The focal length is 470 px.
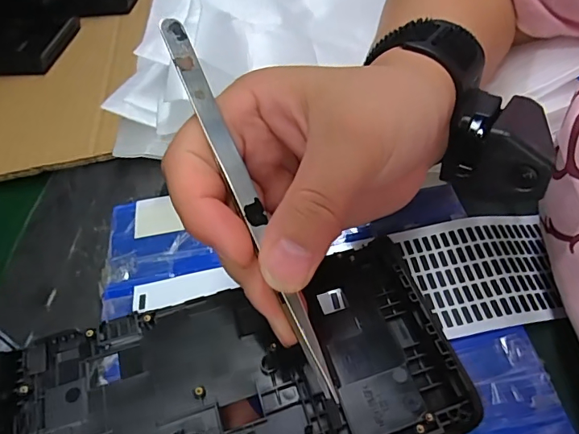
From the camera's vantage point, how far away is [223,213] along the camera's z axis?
0.473 feet

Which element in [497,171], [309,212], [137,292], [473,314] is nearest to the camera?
[309,212]

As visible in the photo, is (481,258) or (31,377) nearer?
(31,377)

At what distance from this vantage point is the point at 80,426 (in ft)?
0.495

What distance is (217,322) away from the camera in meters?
0.172

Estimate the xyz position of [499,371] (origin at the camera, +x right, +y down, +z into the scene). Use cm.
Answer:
(9.8, 7.2, 21.2)

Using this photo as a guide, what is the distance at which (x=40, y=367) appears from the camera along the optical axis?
162 mm

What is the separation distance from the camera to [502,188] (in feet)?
0.634

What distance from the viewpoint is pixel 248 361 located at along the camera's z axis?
0.163m

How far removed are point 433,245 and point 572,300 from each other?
0.072m

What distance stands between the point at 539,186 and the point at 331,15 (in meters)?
0.219

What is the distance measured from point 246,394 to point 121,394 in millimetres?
41

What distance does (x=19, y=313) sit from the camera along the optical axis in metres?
0.261

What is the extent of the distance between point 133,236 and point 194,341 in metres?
0.129

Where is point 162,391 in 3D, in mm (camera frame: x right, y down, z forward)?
(-42, 58, 158)

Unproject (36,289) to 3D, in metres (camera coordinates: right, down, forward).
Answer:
(-0.141, 0.041, 0.270)

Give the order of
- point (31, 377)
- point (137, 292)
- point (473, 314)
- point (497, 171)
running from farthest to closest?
point (137, 292) > point (473, 314) > point (497, 171) > point (31, 377)

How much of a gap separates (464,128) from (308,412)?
136mm

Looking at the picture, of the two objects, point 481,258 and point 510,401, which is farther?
point 481,258

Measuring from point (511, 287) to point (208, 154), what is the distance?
0.573 ft

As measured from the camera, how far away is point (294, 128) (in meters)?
0.155

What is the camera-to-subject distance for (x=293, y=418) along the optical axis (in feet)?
0.494

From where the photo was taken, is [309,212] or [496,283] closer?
[309,212]
